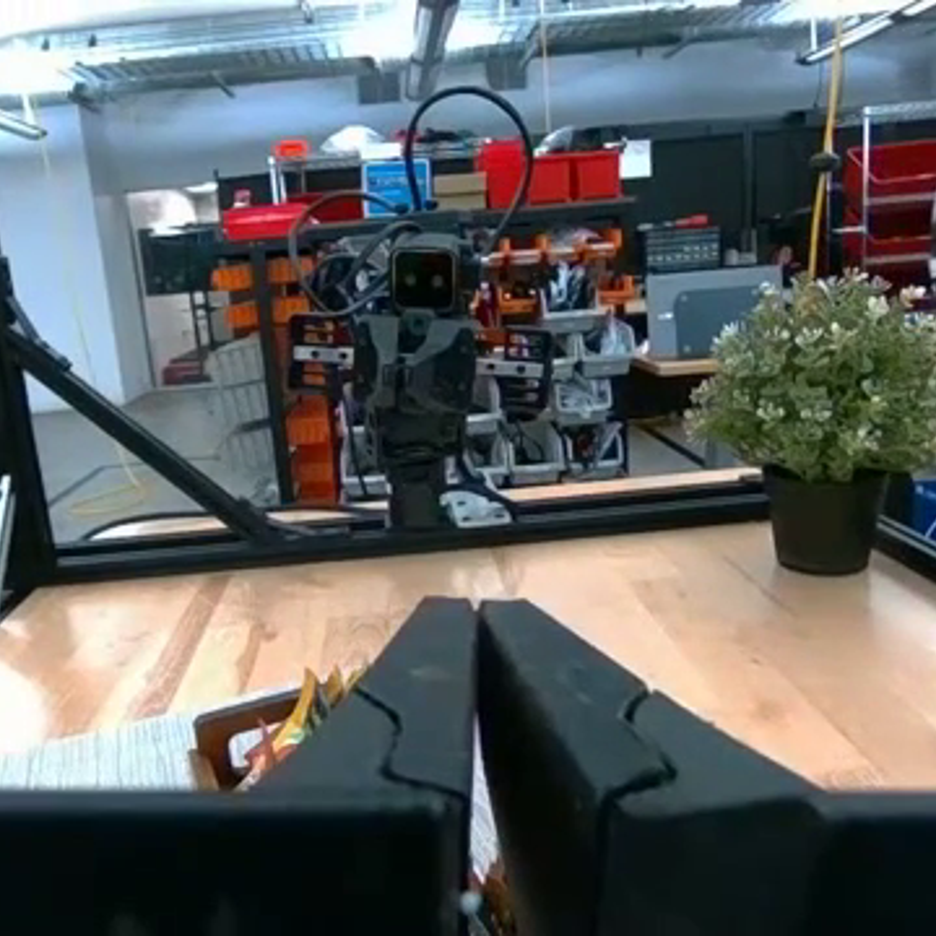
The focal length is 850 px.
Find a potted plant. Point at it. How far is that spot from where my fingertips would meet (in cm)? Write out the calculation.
Where the fingertips would meet: at (474, 619), depth: about 10.9 cm
Potted plant: at (838, 401), depth: about 55.9 cm
Ahead = object depth - fingertip depth = 55.9 - 10.9 = 45.0 cm
Right of the fingertips: about 28.5 cm
Down from the fingertips: about -6.7 cm
Straight-line distance = sqrt(ahead^2 + right^2 + down^2) = sqrt(45.0^2 + 28.5^2 + (-6.7)^2) = 53.7 cm
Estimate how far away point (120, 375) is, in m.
4.924
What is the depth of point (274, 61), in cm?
468.5
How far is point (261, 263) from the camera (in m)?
2.454
